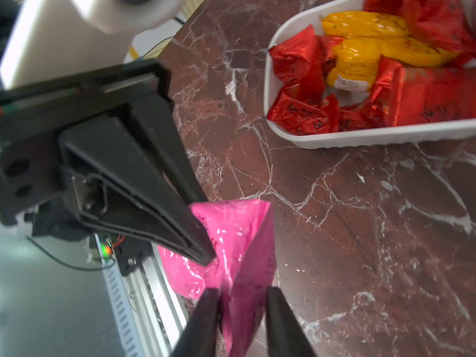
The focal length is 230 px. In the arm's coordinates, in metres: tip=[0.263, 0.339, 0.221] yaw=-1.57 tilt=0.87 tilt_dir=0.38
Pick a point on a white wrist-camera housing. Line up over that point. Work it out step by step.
White wrist-camera housing: pixel (104, 3)
Spot straight below the gripper: (241, 298)
Gap right in the image ≈ -0.015 m
Gap up in the image ≈ 0.081 m
Image right, in the arm's axes = (cos(yaw), sin(yaw)) = (cos(-1.57), sin(-1.57)) = (0.001, -1.000)
Image up, in the arm's axes = (-sin(yaw), cos(yaw)) = (1.000, 0.001)
Move = gap right × image right + gap up × image up = -0.015 × (0.001, -1.000) + 0.081 × (1.000, 0.001) = (0.081, 0.015) m
Goal = tip + move = (0.263, 0.339) + (0.081, 0.015) = (0.344, 0.354) m
Length of the move = √(0.081² + 0.015²) = 0.082 m
Lined up before the move (within 0.02 m)? 0.082 ≥ 0.02, so no
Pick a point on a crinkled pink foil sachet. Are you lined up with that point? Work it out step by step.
Crinkled pink foil sachet: pixel (238, 229)
Spot straight below the gripper: (241, 298)
Gap right in the image ≈ 0.002 m
Gap up in the image ≈ 0.025 m
Image right, in the arm's axes = (cos(yaw), sin(yaw)) = (cos(-1.57), sin(-1.57)) = (0.001, -1.000)
Image up, in the arm's axes = (-sin(yaw), cos(yaw)) = (1.000, 0.001)
Move = gap right × image right + gap up × image up = 0.002 × (0.001, -1.000) + 0.025 × (1.000, 0.001) = (0.025, -0.002) m
Goal = tip + move = (0.263, 0.339) + (0.025, -0.002) = (0.288, 0.337) m
Length of the move = √(0.025² + (-0.002)²) = 0.025 m
Lined up (within 0.02 m)? 0.025 ≥ 0.02, so no
